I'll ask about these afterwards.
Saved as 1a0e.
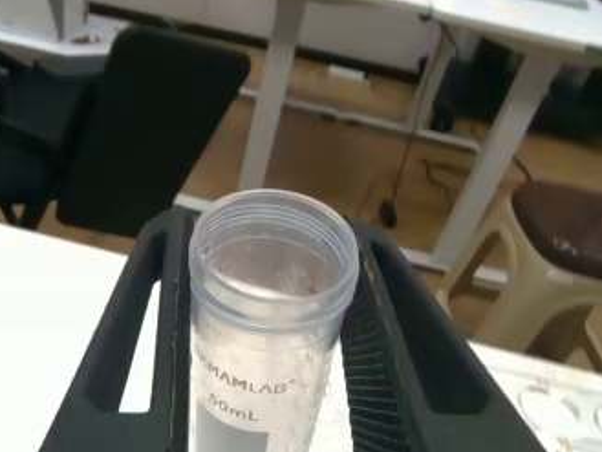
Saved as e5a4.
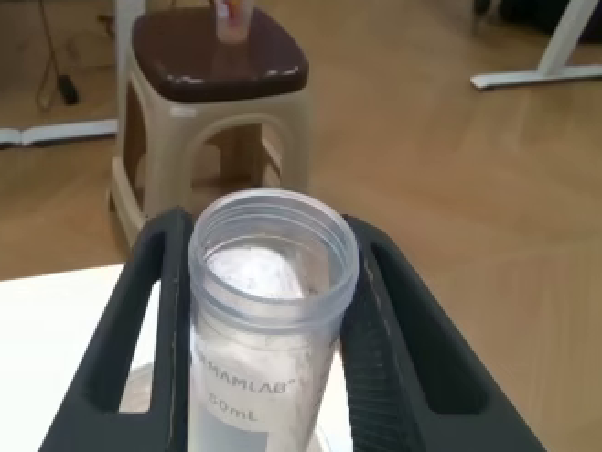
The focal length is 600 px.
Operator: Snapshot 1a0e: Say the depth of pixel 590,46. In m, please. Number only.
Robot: 1.34
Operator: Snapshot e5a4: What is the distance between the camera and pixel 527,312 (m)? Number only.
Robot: 1.38
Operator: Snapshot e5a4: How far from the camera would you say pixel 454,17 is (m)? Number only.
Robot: 2.48
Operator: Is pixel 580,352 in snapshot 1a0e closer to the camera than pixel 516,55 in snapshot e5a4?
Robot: yes
